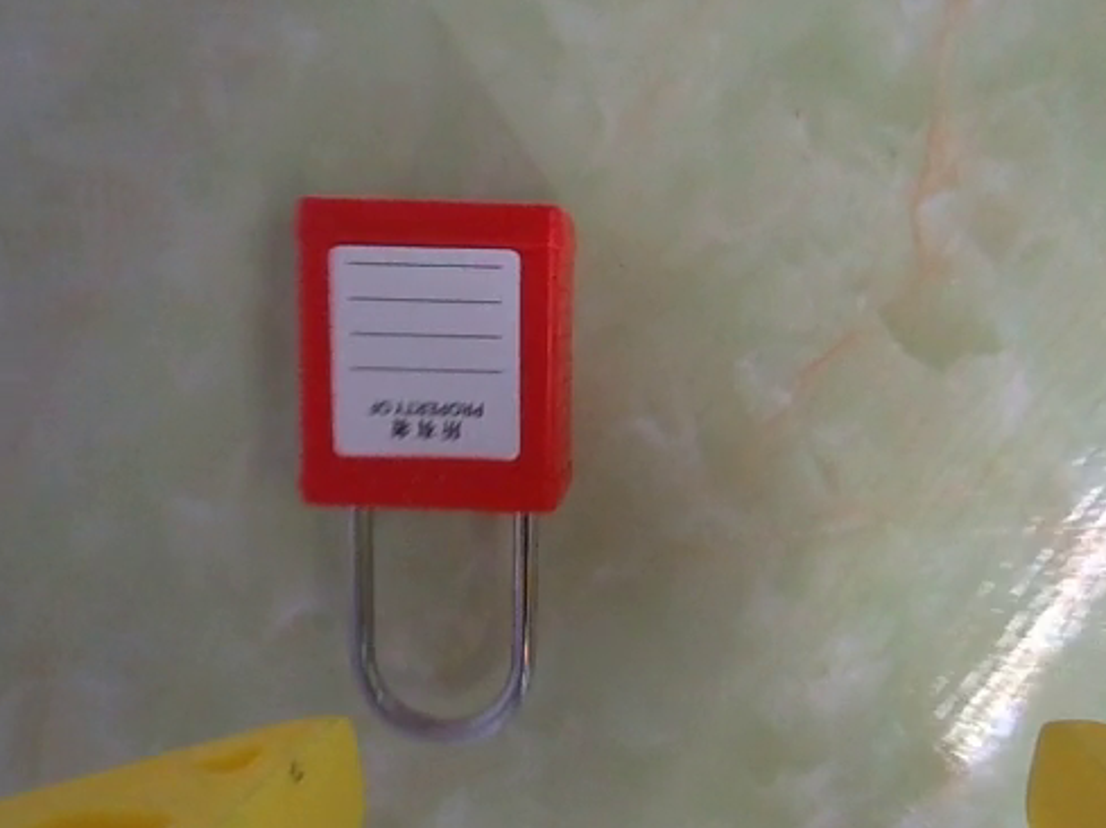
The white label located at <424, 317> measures 27 mm across.
